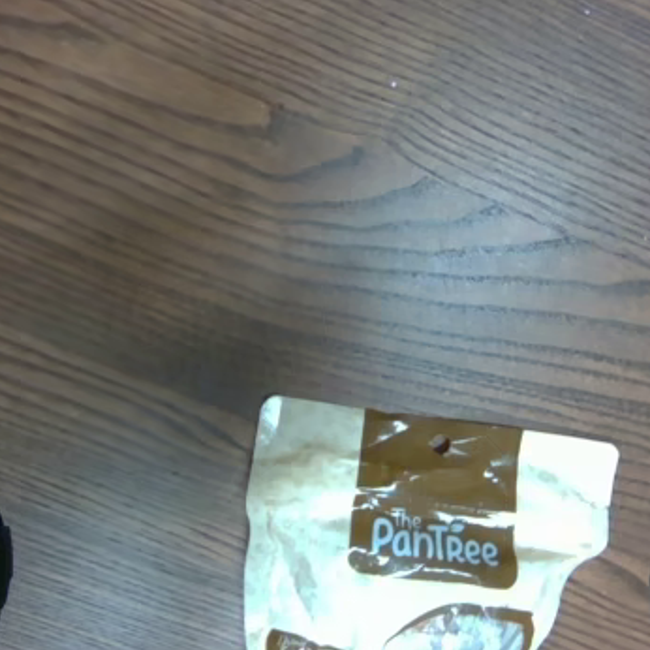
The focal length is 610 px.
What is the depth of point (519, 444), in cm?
26.6
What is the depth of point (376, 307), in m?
0.25
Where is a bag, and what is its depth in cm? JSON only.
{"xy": [431, 519], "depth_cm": 26.9}
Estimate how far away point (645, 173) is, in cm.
25.1
